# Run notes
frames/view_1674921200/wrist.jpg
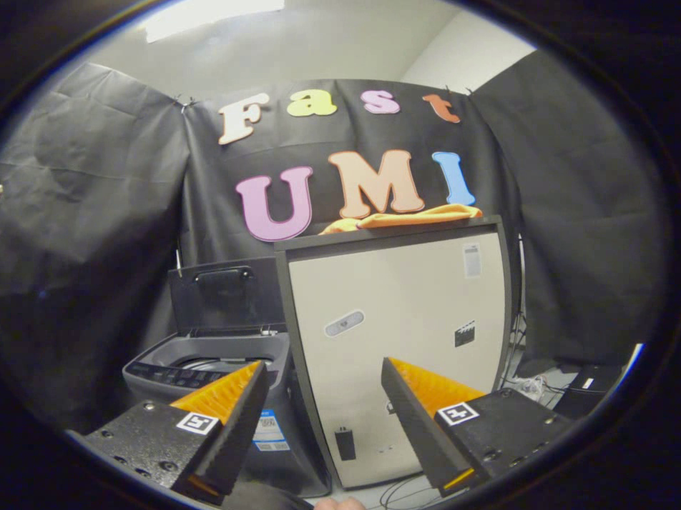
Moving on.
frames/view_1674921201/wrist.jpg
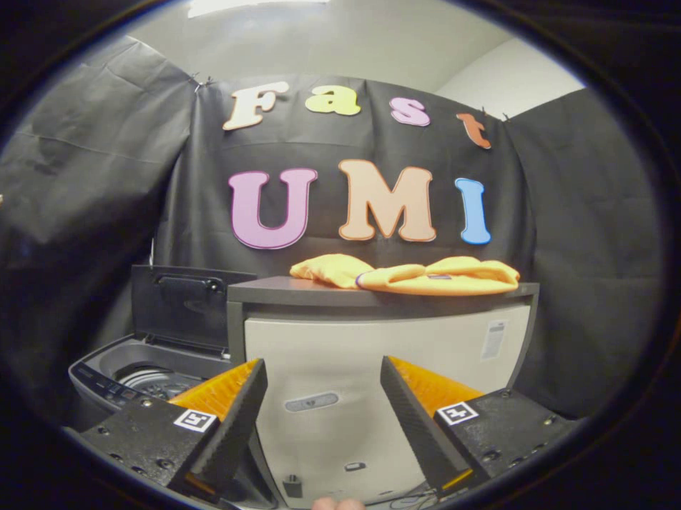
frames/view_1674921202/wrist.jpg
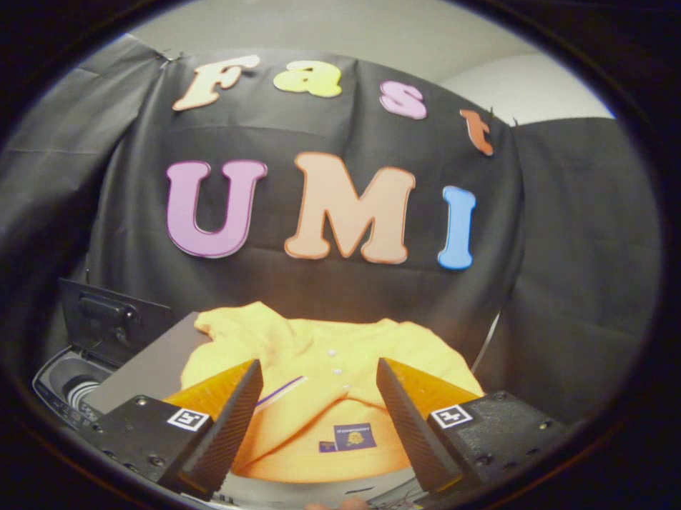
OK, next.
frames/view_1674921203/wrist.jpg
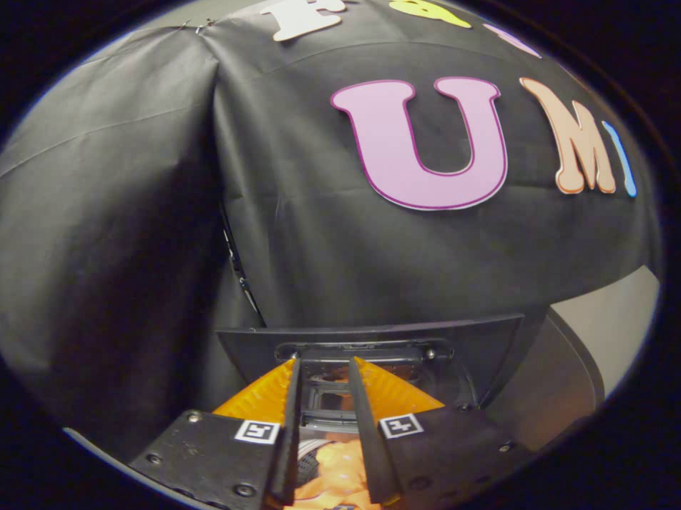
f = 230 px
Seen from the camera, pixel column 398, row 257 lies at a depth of 439 mm.
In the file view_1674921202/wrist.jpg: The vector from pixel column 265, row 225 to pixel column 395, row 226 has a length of 339 mm.
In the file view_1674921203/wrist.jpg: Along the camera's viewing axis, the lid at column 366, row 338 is 212 mm out.
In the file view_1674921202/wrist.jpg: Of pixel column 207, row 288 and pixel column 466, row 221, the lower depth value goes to pixel column 207, row 288.
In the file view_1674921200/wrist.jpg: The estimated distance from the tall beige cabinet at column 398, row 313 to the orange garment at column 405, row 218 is 143 mm.
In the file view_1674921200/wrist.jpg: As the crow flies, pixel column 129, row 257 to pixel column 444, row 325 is 787 mm.
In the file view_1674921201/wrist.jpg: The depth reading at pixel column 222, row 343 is 442 mm.
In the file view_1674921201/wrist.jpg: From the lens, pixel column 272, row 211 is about 711 mm away.
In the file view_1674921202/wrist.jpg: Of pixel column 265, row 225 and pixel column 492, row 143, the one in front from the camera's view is pixel column 265, row 225.
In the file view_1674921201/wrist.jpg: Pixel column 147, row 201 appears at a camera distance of 523 mm.
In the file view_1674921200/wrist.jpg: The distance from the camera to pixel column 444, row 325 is 306 mm.
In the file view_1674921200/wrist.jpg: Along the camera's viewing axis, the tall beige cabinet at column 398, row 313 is 298 mm out.
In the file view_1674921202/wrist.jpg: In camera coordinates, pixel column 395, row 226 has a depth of 619 mm.
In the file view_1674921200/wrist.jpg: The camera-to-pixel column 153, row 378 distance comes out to 263 mm.
